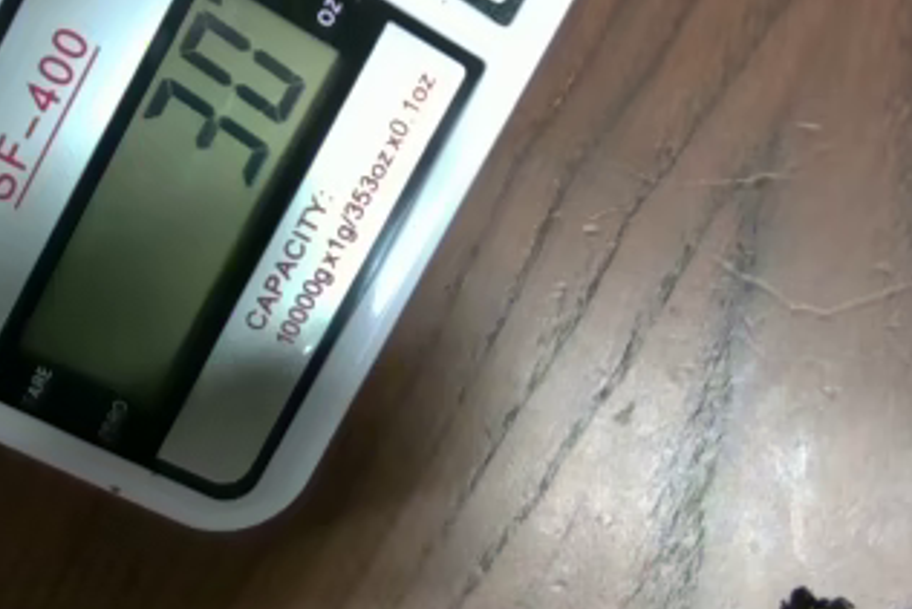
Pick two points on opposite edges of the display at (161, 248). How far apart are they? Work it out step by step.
True size ~ 5.2 cm
Endpoints: (95, 379), (278, 19)
Apparent size = sqrt((278 - 95)**2 + (379 - 19)**2) = 404 px
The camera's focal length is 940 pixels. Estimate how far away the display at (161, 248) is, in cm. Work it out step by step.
Depth = focal length * true size / apparent size = 940 * 5.2 / 404 = 12.1 cm
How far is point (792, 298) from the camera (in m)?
0.149
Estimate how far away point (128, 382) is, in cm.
12.3
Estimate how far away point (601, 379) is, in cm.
14.8
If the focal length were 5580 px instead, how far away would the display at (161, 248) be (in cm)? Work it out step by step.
Depth = focal length * true size / apparent size = 5580 * 5.2 / 404 = 71.8 cm
